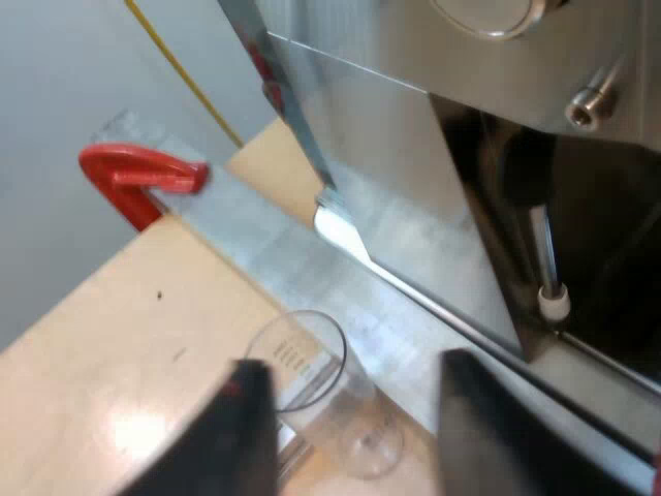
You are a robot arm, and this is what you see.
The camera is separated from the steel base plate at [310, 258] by 40.0 centimetres.
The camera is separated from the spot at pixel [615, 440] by 27.4 centimetres.
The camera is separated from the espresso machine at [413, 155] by 24.6 centimetres.
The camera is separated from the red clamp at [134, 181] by 51.1 centimetres.
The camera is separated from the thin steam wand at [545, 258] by 26.0 centimetres.
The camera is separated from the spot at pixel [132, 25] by 92.3 centimetres.
